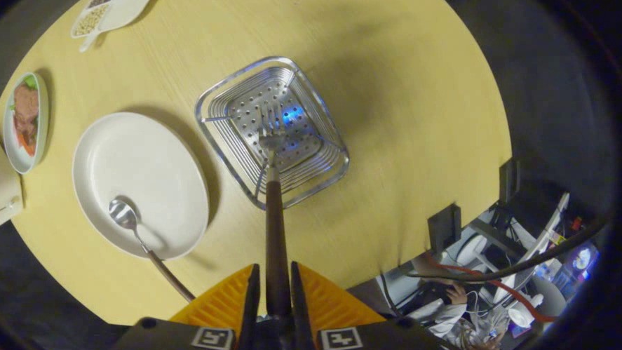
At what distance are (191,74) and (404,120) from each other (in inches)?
9.84

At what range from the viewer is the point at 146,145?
8.15 inches

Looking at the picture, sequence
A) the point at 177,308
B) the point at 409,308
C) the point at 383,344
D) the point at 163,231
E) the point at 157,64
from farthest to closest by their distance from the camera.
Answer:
1. the point at 409,308
2. the point at 177,308
3. the point at 163,231
4. the point at 157,64
5. the point at 383,344

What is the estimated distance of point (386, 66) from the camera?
23.1 centimetres

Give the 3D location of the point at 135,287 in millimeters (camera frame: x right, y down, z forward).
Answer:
(-300, 226, 267)

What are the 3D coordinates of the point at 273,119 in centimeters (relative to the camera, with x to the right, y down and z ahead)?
(-3.8, -6.7, 23.2)

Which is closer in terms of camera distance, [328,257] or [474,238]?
[328,257]

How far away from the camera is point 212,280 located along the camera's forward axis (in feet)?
0.92

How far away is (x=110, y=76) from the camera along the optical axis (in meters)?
0.18

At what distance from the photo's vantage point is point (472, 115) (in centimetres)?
25.9

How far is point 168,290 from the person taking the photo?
10.91 inches

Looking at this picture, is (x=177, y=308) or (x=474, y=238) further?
(x=474, y=238)

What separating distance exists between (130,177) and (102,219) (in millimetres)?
90

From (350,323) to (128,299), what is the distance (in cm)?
47.0

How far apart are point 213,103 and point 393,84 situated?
0.20 metres

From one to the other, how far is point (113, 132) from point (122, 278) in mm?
293

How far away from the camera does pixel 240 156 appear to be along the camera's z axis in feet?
0.78

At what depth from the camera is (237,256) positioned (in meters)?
0.27

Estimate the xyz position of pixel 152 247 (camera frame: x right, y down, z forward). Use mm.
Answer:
(-207, 110, 236)

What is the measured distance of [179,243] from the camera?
23.8 cm

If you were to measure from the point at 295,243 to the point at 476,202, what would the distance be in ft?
0.99

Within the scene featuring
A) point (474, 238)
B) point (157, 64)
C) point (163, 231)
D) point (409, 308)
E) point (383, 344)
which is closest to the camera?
point (383, 344)

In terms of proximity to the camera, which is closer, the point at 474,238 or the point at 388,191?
the point at 388,191
